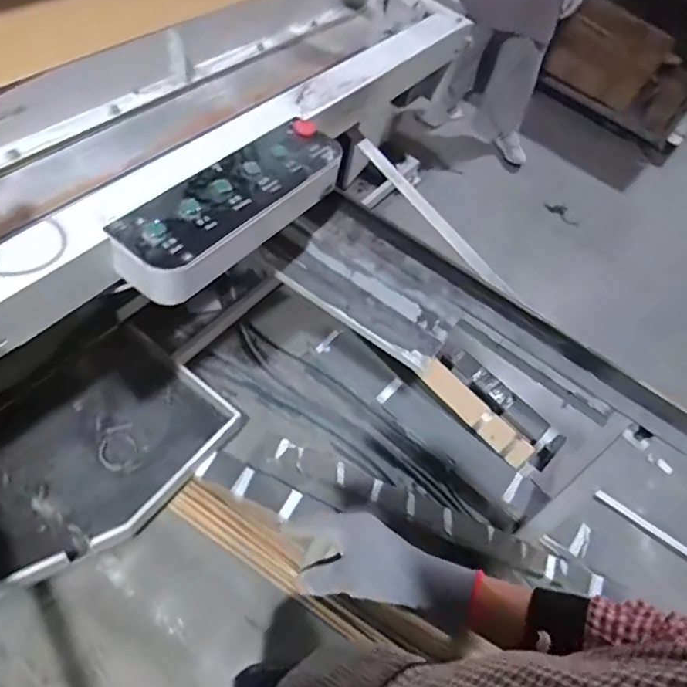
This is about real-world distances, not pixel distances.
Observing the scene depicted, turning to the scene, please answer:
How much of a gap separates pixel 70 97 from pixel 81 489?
0.883 m

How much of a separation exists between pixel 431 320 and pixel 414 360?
87mm

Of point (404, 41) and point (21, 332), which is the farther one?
point (404, 41)

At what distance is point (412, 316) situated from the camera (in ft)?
3.764

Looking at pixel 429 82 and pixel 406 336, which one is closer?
pixel 406 336

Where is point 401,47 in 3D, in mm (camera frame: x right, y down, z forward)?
(131, -672, 1252)

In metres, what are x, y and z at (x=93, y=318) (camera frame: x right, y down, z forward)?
(-0.674, -0.071, 1.553)

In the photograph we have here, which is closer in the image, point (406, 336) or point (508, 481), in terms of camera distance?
point (406, 336)

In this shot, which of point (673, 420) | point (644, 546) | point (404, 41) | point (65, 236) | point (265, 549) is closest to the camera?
point (65, 236)

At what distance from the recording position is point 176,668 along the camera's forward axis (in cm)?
130.2

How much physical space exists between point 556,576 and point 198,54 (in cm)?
157.3

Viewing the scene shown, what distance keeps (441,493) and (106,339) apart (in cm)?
101.6

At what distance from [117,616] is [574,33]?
2.635m

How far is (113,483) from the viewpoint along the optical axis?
140.3 cm

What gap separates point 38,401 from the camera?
4.728 feet

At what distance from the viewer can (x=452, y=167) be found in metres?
2.488

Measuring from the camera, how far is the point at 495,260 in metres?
2.843

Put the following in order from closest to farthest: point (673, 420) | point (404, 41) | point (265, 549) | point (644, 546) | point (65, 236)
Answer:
point (65, 236), point (673, 420), point (404, 41), point (265, 549), point (644, 546)

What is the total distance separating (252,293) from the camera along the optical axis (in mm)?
1796

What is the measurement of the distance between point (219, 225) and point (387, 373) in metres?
0.963

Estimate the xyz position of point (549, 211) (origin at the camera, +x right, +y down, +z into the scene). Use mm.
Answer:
(904, -581, 2437)

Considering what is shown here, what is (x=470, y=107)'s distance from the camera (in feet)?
8.839

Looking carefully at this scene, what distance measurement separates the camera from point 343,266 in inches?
46.65
